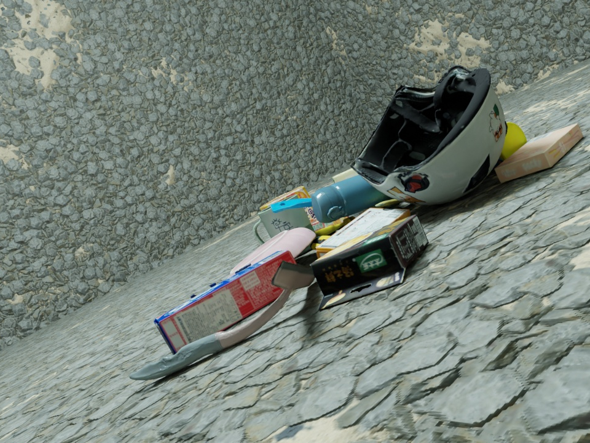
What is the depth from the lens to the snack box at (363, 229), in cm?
83.7
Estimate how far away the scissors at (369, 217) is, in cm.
101.0
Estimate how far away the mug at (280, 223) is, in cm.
110.0
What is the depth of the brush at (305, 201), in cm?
104.1
